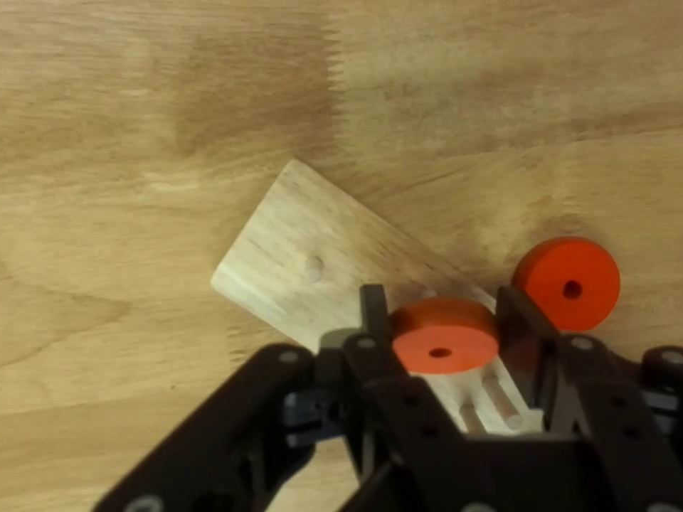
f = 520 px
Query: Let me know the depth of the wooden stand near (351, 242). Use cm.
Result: ~19.2 centimeters.
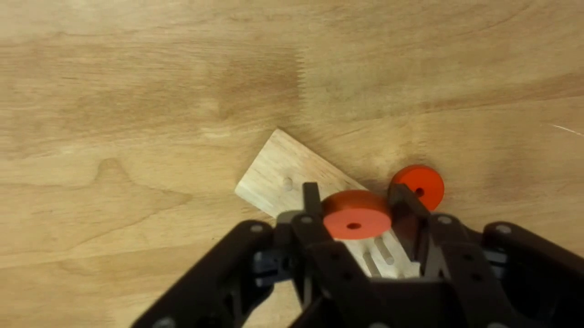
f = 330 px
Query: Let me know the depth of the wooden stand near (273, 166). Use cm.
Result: ~23.5 centimeters.
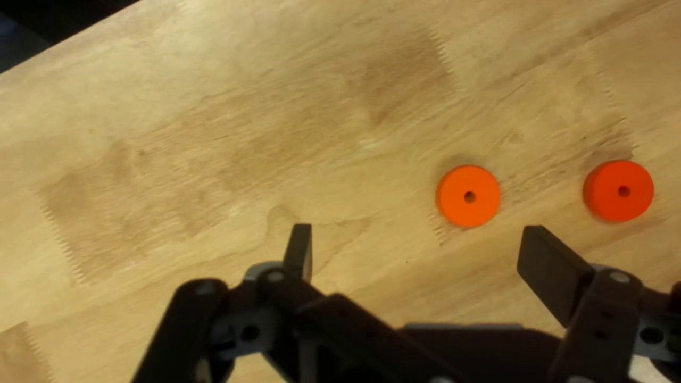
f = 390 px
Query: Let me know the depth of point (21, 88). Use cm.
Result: ~25.0 centimeters.
